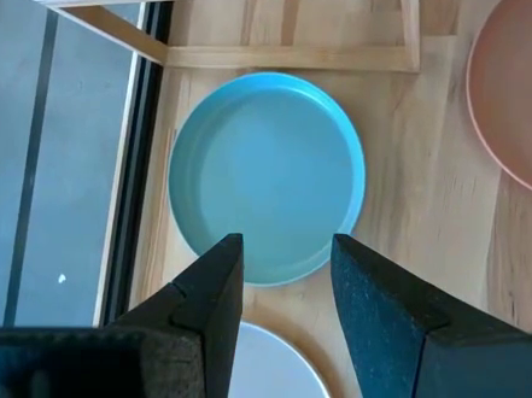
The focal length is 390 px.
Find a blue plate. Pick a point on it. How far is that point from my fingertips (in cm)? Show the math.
Where the fingertips would meet: pixel (293, 252), depth ~ 11.0 cm
Blue plate: pixel (267, 164), depth ~ 36.0 cm
Forward = object depth - fingertip depth = 36.0 - 11.0 = 25.0 cm
Right of the fingertips ~ -0.1 cm
Down from the fingertips ~ -3.7 cm
Total distance = sqrt(forward**2 + right**2 + down**2) = sqrt(25.0**2 + (-0.1)**2 + (-3.7)**2) = 25.3 cm
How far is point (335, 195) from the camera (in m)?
0.332
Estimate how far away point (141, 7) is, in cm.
41.6
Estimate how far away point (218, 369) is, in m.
0.070
